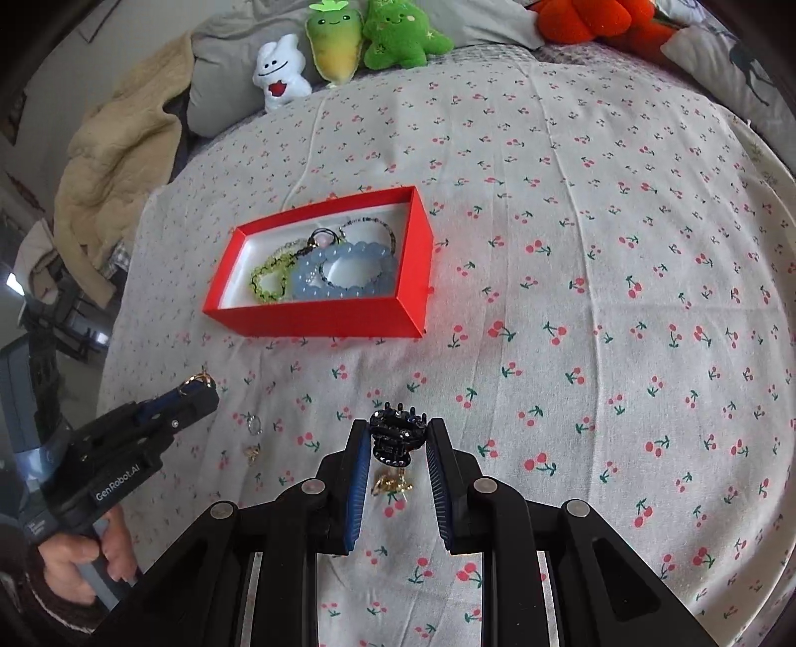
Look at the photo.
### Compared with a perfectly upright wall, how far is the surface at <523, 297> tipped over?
90 deg

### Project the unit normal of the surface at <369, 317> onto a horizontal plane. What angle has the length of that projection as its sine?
90 deg

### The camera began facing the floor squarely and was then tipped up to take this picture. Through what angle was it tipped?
32 deg

